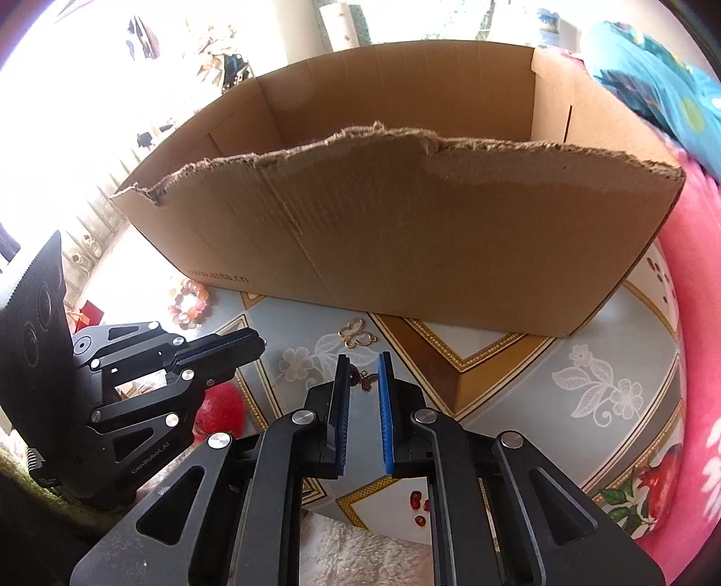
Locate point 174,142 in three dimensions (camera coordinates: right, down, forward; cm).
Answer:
(-16.7, -13.4, 16.7)

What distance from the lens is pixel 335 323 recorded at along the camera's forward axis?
6.32 inches

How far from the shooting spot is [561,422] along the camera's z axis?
104 millimetres

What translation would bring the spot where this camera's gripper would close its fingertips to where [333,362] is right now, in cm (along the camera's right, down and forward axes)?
(-2.0, -0.1, 1.8)

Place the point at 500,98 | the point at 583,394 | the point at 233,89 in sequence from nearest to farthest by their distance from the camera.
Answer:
the point at 583,394 < the point at 500,98 < the point at 233,89

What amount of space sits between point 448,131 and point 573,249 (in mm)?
193

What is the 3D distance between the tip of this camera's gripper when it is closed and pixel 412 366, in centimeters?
2.3

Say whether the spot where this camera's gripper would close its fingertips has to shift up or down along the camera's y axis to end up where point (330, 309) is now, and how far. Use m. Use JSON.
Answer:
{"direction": "up", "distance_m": 0.030}

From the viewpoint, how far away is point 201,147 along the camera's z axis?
0.194m

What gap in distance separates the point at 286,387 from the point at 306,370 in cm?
1.5

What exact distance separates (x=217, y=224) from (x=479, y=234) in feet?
0.362

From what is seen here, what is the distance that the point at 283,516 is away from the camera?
0.138 ft

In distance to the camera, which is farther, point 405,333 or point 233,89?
point 233,89

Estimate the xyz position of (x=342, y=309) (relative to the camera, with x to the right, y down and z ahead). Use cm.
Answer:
(-1.5, 0.7, 16.3)

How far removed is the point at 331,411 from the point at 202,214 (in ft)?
0.332

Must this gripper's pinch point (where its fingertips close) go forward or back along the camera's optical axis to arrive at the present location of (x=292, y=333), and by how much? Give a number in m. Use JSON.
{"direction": "forward", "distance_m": 0.034}

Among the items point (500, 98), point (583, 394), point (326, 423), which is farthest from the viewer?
point (500, 98)

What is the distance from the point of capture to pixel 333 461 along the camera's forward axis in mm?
65

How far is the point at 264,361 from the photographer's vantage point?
0.157 m

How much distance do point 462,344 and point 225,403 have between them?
13.3 cm

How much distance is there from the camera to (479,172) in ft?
0.200

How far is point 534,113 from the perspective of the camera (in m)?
0.158

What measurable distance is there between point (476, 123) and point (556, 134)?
3.24 inches

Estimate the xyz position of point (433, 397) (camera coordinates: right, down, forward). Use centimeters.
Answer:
(3.2, 5.0, 12.8)

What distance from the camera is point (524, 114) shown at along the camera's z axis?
166 mm

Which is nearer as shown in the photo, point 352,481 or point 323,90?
point 352,481
